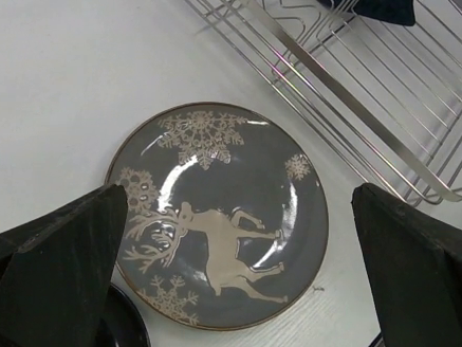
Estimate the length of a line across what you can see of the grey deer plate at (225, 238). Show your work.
Physical size ≈ 20.8 cm
Edges: (205, 103), (233, 328)
Size in the image = √((233 − 205)² + (328 − 103)²) = 227 px
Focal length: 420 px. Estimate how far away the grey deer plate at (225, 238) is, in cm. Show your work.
Depth = focal length × physical size ÷ size in the image = 420 × 20.8 ÷ 227 = 38.5 cm
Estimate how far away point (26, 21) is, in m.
0.406
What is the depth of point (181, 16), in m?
0.479
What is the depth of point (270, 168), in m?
0.422
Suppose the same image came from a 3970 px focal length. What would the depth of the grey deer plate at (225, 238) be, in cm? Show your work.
Depth = focal length × physical size ÷ size in the image = 3970 × 20.8 ÷ 227 = 363.8 cm
